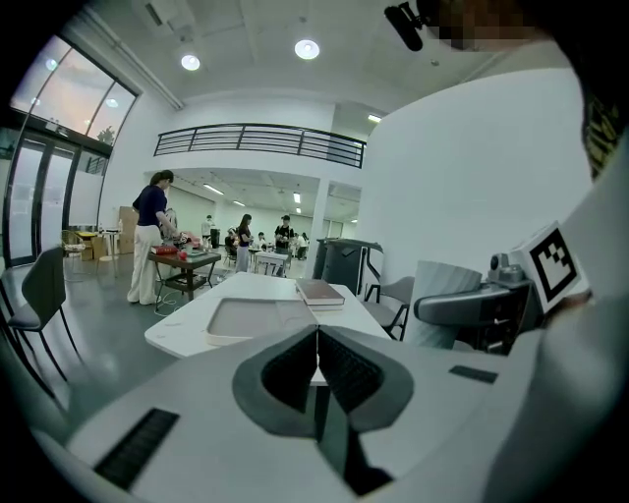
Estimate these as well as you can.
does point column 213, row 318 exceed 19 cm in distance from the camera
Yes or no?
yes
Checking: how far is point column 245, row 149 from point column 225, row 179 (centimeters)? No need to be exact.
160 cm
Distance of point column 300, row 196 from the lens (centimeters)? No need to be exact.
512 cm
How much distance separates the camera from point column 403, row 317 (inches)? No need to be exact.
45 in
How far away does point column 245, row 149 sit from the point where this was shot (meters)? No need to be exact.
2.99 m
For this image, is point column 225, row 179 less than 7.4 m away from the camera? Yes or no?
yes
